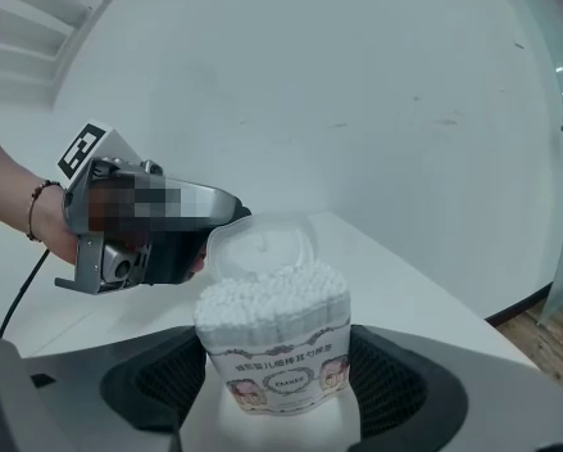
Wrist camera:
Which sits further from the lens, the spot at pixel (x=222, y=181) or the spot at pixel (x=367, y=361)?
spot at pixel (x=222, y=181)
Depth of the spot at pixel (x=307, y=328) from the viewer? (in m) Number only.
0.067
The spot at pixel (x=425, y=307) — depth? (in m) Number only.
0.148
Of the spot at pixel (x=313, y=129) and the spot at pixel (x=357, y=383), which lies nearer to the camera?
spot at pixel (x=357, y=383)
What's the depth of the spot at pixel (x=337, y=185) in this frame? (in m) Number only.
0.569
